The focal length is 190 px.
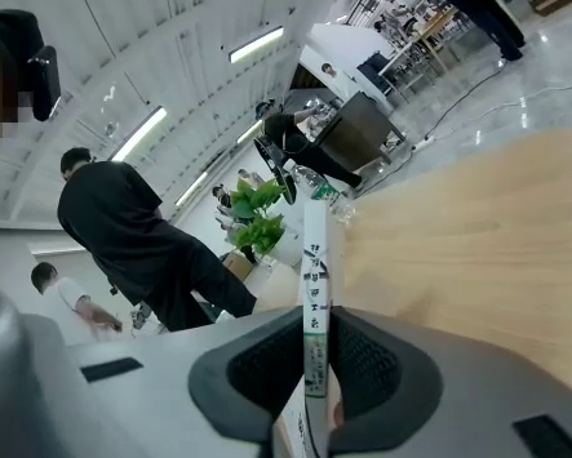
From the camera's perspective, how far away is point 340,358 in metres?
0.09

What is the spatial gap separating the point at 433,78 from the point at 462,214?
13.046ft

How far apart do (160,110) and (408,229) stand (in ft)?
10.33

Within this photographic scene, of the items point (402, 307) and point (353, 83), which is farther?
point (353, 83)

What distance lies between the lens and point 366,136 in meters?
1.71

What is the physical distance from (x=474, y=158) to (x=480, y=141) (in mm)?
1155

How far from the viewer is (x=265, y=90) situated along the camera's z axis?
4818mm

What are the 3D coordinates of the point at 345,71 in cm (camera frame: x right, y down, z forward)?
(119.6, -351.8, 341.7)

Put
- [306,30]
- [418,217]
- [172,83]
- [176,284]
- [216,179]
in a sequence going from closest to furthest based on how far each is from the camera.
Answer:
[418,217] → [176,284] → [172,83] → [306,30] → [216,179]

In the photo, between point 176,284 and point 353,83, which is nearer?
point 176,284

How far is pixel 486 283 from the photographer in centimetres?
12.1

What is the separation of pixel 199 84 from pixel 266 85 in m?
2.46

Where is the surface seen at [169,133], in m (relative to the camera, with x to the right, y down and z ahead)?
(-2.285, -1.752, 3.327)

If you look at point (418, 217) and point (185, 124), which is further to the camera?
point (185, 124)

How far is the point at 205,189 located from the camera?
548.5 centimetres

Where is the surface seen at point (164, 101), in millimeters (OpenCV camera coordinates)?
(-1985, -1918, 2541)

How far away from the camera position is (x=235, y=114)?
4.76m

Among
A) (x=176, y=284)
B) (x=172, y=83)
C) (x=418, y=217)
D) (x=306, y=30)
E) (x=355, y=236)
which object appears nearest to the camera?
(x=418, y=217)

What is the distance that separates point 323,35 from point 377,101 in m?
2.01

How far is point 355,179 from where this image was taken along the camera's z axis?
7.045 ft

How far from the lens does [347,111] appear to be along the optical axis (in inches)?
65.88

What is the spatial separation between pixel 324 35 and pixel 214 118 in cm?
318.4

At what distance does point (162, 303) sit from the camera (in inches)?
31.24
